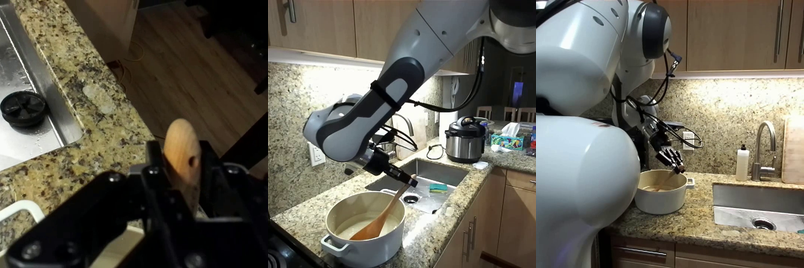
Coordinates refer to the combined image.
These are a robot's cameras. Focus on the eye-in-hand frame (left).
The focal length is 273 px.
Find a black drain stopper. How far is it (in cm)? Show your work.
Pixel: (23, 108)
Edge pixels: (2, 113), (47, 105)
Apparent size = √((47 - 2)² + (113 - 105)²) = 46 px
Actual size ≈ 8.5 cm
Depth = focal length × actual size / apparent size = 273 × 8.5 / 46 = 50.4 cm
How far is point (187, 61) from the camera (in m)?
1.762
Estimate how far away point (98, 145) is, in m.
0.380
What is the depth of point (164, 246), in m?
0.079
